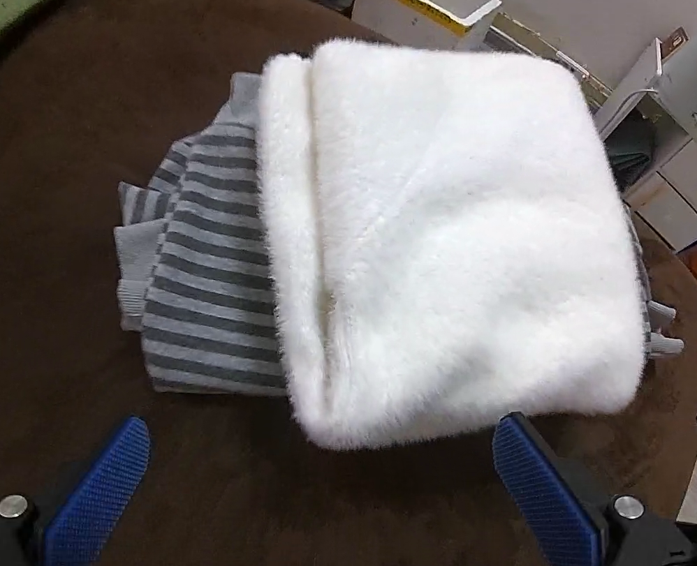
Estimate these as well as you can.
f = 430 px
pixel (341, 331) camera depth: 8 inches.
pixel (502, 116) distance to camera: 11 inches.
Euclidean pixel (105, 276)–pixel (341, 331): 8 inches.
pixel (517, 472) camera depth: 4 inches.
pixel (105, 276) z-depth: 12 inches.
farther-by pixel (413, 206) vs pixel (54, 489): 7 inches.
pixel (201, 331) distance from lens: 11 inches.
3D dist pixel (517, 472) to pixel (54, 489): 4 inches.
